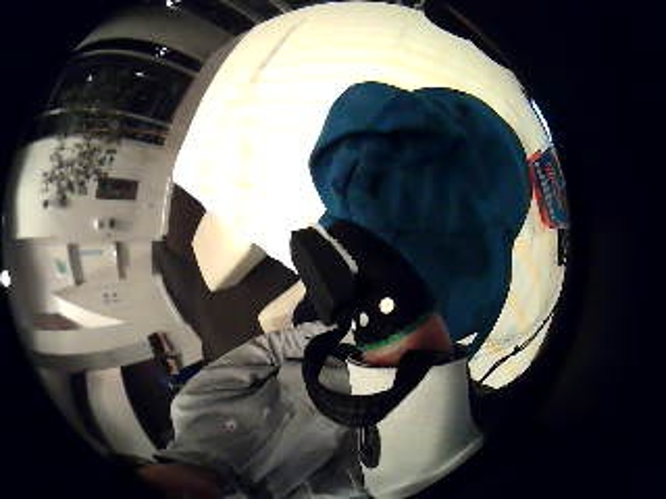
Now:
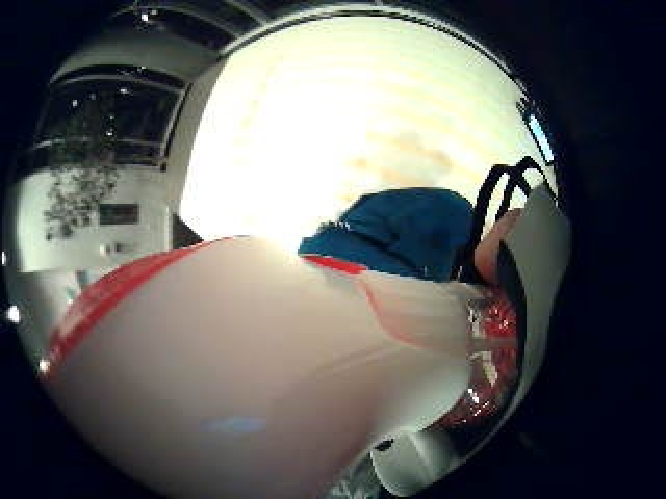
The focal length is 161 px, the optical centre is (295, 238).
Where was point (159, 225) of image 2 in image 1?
[156, 205]
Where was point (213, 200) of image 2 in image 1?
[208, 151]
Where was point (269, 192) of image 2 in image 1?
[274, 127]
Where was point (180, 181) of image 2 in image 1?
[178, 143]
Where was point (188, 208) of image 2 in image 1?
[181, 168]
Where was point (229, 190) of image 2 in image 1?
[228, 135]
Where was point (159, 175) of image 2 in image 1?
[162, 154]
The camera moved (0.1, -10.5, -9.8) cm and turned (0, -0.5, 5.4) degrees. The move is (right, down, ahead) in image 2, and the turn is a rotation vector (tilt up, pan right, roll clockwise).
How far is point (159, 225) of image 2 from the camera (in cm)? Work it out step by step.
Match in image 1: (156, 205)
Lens distortion: too large to triangulate
Depth ~ 215.2 cm
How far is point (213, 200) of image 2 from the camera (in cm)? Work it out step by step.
Match in image 1: (208, 151)
Lens distortion: too large to triangulate
Depth ~ 51.3 cm
